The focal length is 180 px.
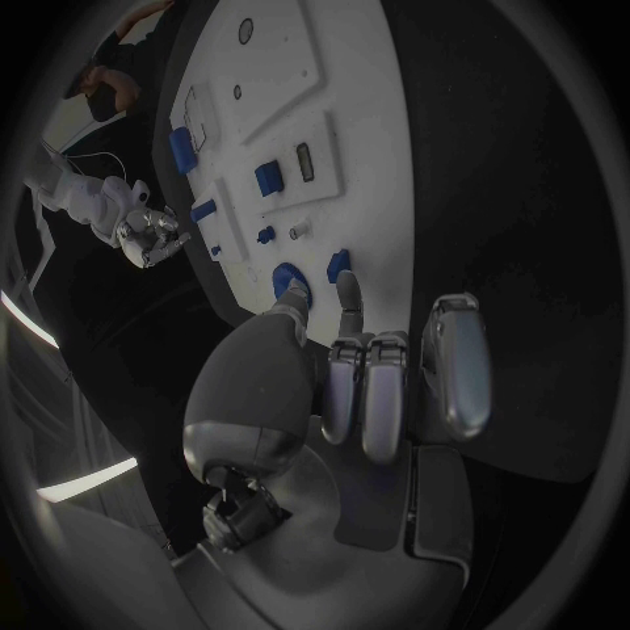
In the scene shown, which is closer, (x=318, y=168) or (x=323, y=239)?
(x=318, y=168)

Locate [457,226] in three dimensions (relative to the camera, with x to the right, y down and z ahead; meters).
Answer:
(0.094, -0.048, 0.093)

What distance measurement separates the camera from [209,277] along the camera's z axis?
0.507 metres

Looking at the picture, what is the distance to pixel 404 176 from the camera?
0.094 m

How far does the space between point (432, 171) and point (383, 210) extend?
0.136 ft

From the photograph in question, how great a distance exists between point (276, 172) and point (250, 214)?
0.090 metres

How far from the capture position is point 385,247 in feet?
0.427

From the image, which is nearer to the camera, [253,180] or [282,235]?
[253,180]

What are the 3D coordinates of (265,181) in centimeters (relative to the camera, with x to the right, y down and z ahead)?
(-4.5, -9.1, 13.2)

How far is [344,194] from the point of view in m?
0.127

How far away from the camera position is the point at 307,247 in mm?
181

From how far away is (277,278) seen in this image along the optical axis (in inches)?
8.65

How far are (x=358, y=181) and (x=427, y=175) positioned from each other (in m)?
0.049

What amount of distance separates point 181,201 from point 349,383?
56.6 cm

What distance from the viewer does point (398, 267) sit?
132 mm

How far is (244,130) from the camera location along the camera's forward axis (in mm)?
131

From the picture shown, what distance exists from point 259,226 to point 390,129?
17.8 cm

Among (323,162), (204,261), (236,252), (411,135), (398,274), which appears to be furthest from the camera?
(204,261)

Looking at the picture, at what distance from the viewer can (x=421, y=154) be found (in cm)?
8.4

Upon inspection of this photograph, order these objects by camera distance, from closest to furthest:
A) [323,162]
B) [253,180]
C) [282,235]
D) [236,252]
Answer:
[323,162], [253,180], [282,235], [236,252]

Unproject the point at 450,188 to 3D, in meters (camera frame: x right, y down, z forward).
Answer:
(0.085, -0.065, 0.084)

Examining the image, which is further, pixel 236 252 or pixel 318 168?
pixel 236 252

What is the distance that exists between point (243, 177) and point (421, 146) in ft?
0.582
